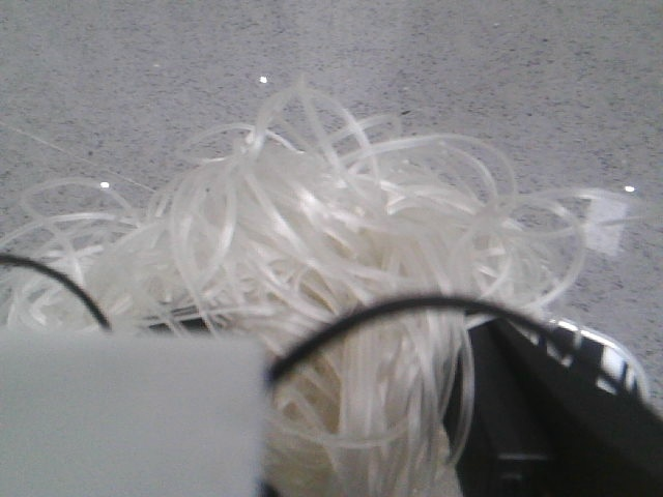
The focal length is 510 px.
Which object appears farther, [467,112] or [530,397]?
[467,112]

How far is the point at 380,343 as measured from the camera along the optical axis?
0.11m

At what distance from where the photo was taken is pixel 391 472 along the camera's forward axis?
0.10 meters

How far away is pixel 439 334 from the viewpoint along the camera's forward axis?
0.10 meters

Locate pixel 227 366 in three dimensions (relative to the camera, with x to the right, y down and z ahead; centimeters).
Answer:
(-1.6, 2.2, 7.8)

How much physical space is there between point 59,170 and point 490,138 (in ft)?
0.83

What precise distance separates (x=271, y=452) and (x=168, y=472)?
53mm

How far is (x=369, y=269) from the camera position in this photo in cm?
12.7

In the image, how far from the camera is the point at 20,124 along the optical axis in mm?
321

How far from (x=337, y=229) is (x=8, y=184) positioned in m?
0.24

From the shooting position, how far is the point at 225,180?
151mm

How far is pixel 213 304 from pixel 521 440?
8.3cm

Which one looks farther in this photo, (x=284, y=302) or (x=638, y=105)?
(x=638, y=105)

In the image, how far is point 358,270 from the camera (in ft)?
0.42

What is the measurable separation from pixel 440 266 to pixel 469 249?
0.01m

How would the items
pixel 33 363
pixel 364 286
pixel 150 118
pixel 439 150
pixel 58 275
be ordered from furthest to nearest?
pixel 150 118, pixel 439 150, pixel 58 275, pixel 364 286, pixel 33 363

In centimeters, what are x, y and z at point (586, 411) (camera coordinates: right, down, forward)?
(3.7, 2.7, 7.4)

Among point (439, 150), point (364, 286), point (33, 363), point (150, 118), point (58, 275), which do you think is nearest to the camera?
point (33, 363)

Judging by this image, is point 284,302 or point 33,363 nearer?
point 33,363

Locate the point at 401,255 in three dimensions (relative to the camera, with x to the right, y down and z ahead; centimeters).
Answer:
(1.8, 0.8, 13.1)

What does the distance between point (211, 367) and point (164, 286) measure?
0.247ft

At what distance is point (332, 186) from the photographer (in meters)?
0.14

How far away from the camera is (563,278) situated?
24.4 centimetres
